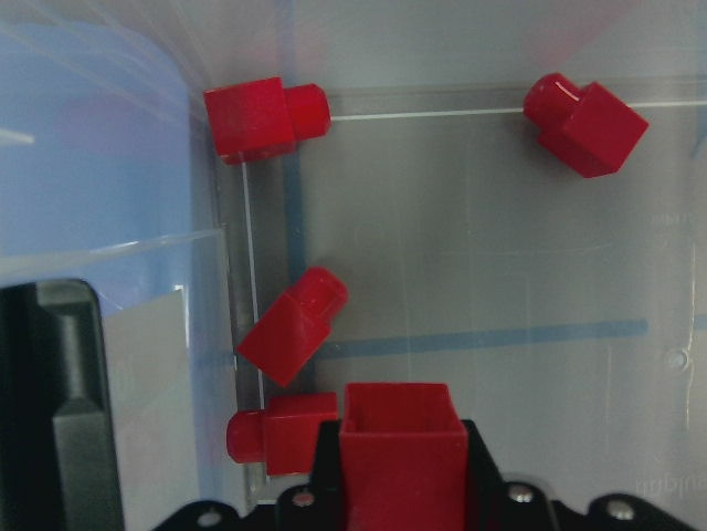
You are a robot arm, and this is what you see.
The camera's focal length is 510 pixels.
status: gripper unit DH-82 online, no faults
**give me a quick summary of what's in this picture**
A wrist or gripper camera looks down into a clear plastic container with several small red blocks in it, with another red piece at the dark gripper near the bottom edge.

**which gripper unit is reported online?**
The unit reported online is DH-82.

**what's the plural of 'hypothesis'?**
The plural is 'hypotheses'.

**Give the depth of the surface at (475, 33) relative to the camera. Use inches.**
about 8.9 inches

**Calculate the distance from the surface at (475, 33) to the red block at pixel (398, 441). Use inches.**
about 7.1 inches

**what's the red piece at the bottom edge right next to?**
It's next to the black gripper parts with metal screws.

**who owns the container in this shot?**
The photo doesn't show who owns it, so I can't tell.

